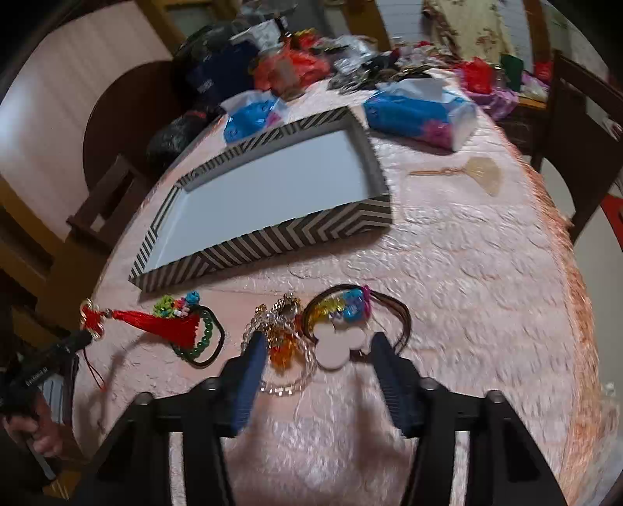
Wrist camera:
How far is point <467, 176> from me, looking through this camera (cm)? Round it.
19 cm
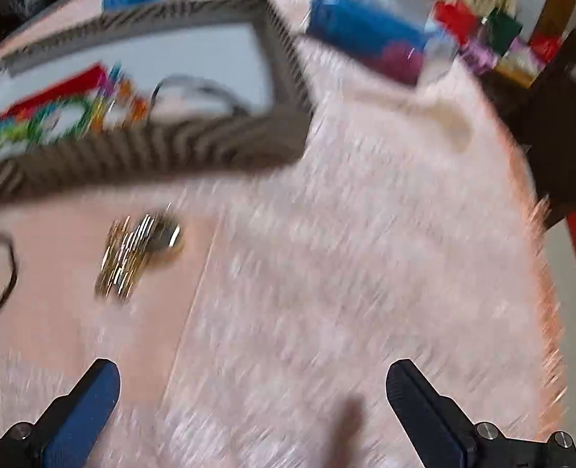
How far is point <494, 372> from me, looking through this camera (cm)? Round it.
13 cm
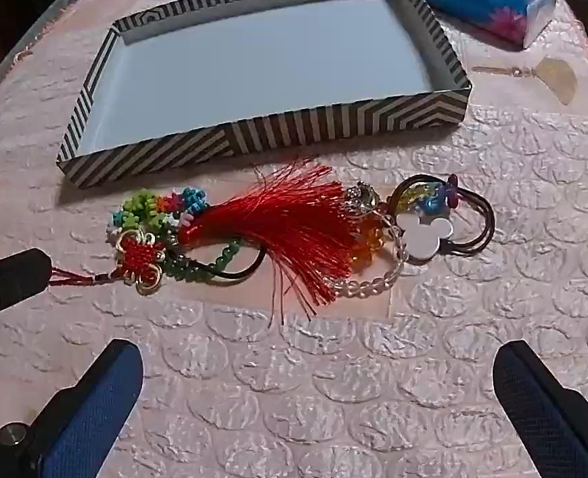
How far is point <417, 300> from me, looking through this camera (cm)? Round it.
24 cm
